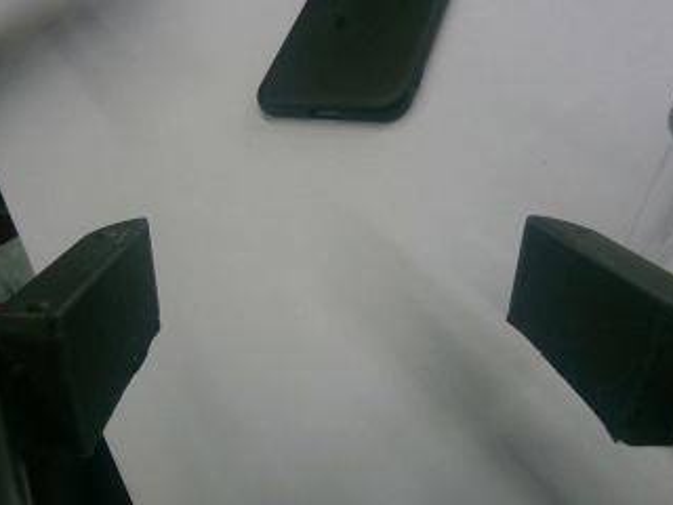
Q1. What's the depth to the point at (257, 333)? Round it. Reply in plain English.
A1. The camera sees the point at (257, 333) at a depth of 7 inches.

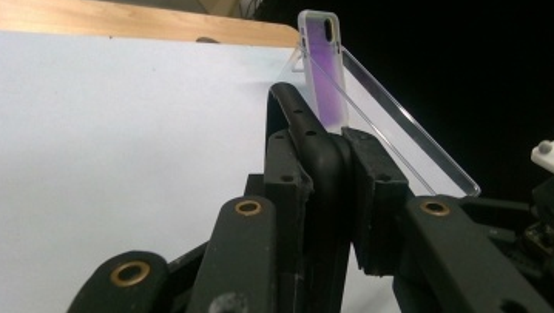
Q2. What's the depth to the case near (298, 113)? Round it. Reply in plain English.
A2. The camera sees the case near (298, 113) at a depth of 5 inches.

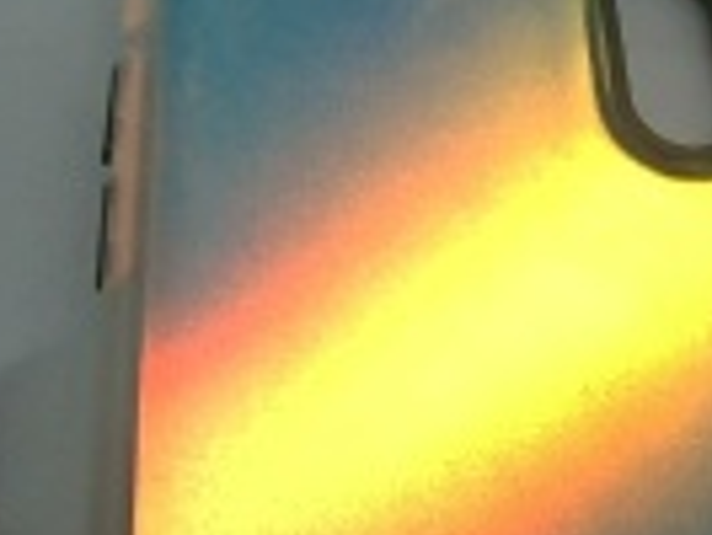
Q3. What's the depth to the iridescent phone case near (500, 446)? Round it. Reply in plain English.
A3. The camera sees the iridescent phone case near (500, 446) at a depth of 4 inches.

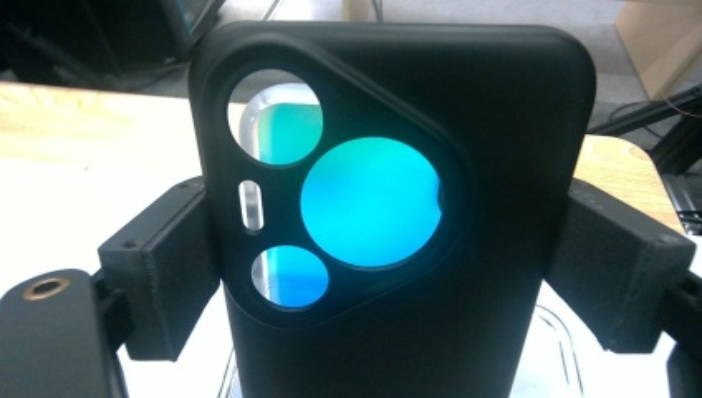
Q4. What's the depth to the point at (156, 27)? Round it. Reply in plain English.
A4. The camera sees the point at (156, 27) at a depth of 50 inches.

